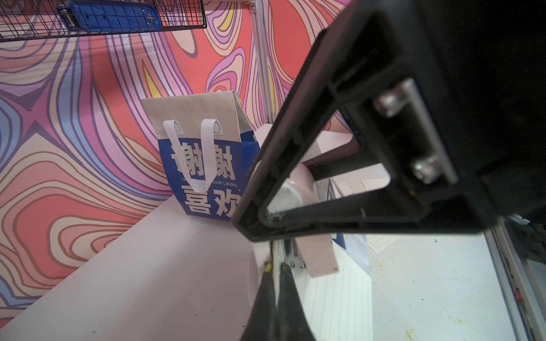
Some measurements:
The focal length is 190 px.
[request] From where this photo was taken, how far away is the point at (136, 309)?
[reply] 327 mm
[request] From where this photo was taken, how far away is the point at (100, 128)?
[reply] 417 mm
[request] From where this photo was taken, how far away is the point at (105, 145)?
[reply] 429 mm
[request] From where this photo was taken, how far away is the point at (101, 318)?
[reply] 323 mm
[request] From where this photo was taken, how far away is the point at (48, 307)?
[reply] 347 mm
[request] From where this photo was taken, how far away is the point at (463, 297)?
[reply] 288 mm
